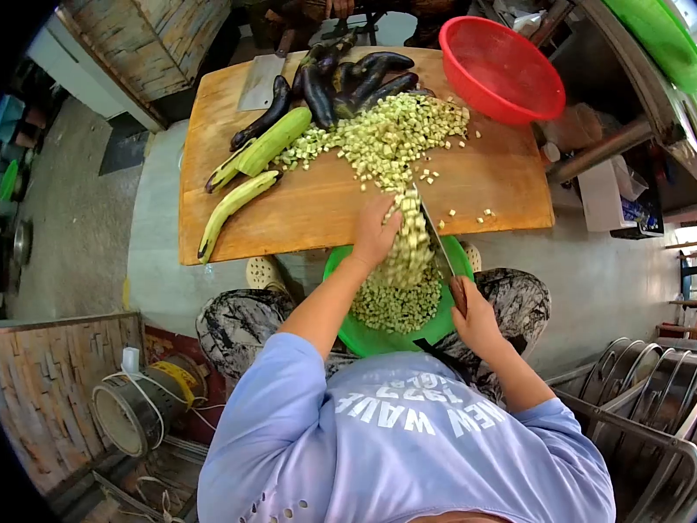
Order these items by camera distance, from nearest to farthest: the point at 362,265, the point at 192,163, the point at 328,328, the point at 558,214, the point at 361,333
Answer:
1. the point at 328,328
2. the point at 362,265
3. the point at 192,163
4. the point at 361,333
5. the point at 558,214

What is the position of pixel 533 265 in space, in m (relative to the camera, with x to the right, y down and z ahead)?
(0.713, 0.016, 0.860)

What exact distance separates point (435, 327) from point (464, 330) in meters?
0.302

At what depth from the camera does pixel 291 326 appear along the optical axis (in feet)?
1.204

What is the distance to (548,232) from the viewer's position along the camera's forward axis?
844mm

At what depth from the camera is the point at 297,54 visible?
1.739 feet

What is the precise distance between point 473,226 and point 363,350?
14.26 inches

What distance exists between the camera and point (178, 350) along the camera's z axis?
2.646 ft

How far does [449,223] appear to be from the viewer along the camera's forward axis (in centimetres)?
50.3

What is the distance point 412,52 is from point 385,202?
1.560ft

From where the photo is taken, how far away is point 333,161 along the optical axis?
1.677 ft

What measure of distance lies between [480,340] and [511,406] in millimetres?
137

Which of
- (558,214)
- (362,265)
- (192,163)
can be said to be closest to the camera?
(362,265)

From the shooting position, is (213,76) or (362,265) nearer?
(362,265)

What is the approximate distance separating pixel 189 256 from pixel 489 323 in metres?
0.577

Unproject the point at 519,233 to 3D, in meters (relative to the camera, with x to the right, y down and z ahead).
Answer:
(0.638, -0.108, 0.857)

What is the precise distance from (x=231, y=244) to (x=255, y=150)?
0.188m

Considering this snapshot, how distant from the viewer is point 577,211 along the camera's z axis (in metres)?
0.752

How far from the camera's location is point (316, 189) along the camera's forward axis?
1.631 feet

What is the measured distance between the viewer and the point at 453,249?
0.632 m

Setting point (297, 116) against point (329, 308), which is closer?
point (329, 308)

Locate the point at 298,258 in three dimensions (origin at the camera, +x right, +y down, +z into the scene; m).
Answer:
(-0.165, -0.009, 0.869)

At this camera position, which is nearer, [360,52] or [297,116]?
[297,116]
